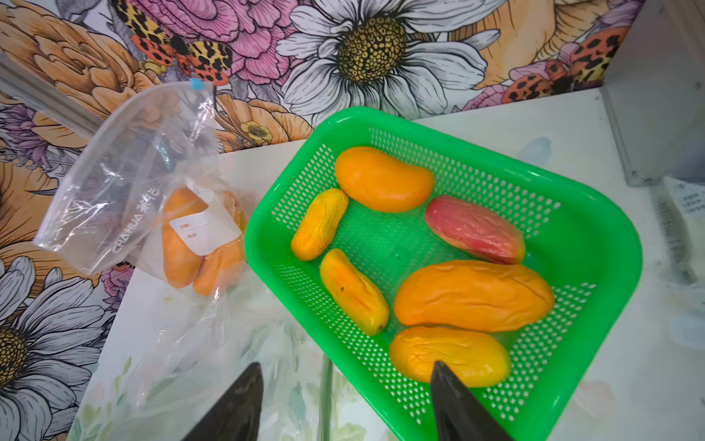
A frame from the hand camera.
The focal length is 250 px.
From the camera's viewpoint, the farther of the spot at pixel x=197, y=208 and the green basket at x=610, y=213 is the spot at pixel x=197, y=208.
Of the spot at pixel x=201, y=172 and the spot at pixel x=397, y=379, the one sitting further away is the spot at pixel x=201, y=172.
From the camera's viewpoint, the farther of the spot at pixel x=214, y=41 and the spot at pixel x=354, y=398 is the spot at pixel x=214, y=41.
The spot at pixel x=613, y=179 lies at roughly 300 millimeters from the camera.
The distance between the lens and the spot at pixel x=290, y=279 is 328 millimeters.
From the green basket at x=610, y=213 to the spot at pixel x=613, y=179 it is 143 millimeters.
